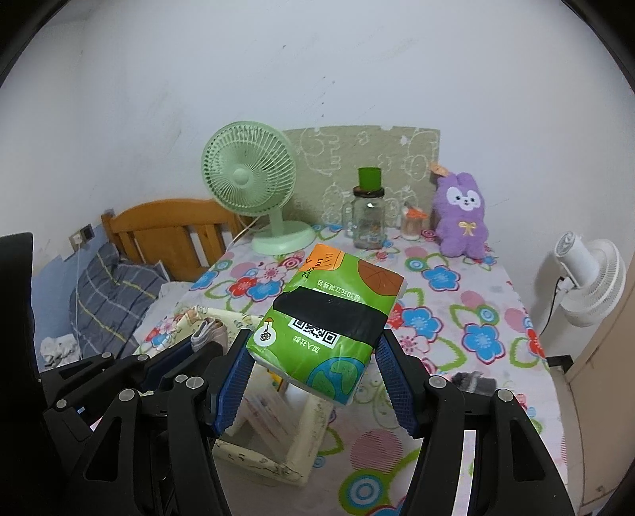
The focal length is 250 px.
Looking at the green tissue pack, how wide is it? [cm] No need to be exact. 5 cm
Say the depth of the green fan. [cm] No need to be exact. 43 cm
